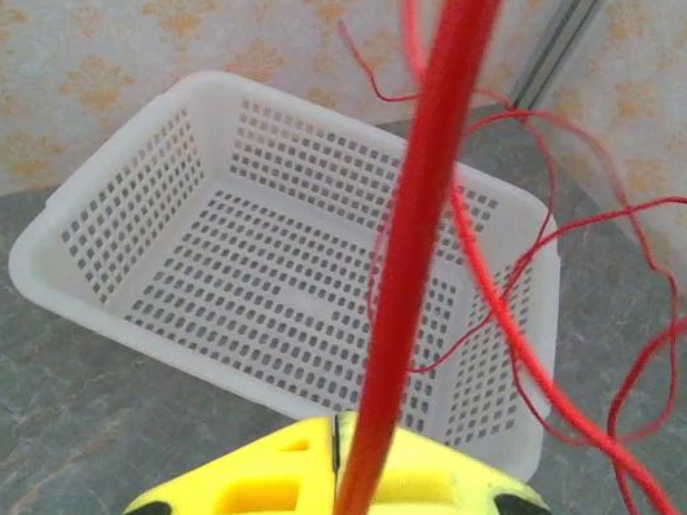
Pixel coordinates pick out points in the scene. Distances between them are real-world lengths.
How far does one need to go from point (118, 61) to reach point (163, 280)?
186 mm

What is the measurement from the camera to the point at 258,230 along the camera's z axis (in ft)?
1.585

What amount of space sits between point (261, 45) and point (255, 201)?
147mm

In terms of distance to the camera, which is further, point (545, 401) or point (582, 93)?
point (582, 93)

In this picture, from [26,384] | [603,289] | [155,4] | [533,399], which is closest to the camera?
[533,399]

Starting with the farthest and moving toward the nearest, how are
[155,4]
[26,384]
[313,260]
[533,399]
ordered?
[313,260], [155,4], [26,384], [533,399]

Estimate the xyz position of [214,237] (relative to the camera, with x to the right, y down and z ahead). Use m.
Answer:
(-0.119, -0.018, 0.467)

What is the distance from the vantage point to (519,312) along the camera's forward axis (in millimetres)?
394

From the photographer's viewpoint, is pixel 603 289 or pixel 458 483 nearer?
pixel 458 483

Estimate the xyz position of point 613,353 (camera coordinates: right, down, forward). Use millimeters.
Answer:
(266, 95, 499)

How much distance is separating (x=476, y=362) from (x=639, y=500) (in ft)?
0.582

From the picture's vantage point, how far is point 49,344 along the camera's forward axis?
384 millimetres

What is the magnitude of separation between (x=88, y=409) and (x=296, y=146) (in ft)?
0.908

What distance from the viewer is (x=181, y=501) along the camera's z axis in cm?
6.5

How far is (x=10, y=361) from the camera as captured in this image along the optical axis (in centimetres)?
37.1

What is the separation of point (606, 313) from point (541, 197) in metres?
0.163

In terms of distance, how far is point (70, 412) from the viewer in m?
0.359

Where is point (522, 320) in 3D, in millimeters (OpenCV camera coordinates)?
(135, 47, 386)

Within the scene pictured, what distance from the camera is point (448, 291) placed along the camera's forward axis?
0.492 m

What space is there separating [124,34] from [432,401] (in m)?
0.388

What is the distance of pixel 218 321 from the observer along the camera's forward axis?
1.388 feet

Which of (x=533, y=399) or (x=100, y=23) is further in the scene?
(x=100, y=23)

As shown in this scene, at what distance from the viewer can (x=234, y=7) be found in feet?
1.413
